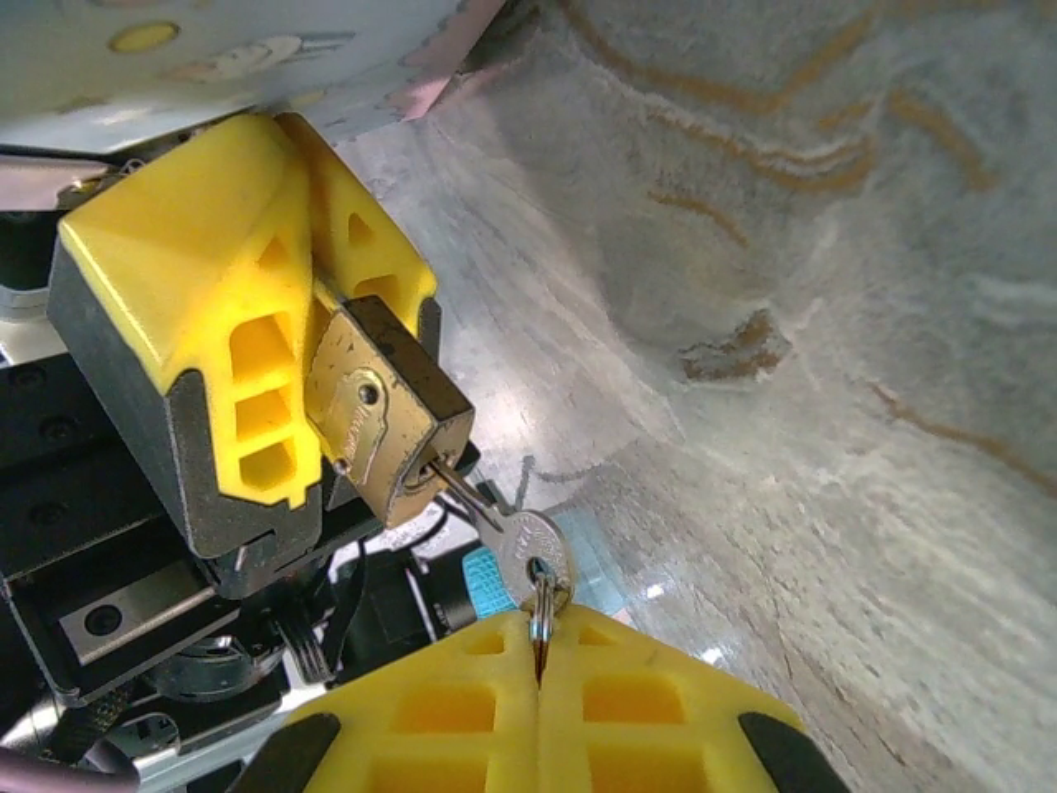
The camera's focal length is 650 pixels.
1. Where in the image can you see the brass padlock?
(383, 420)
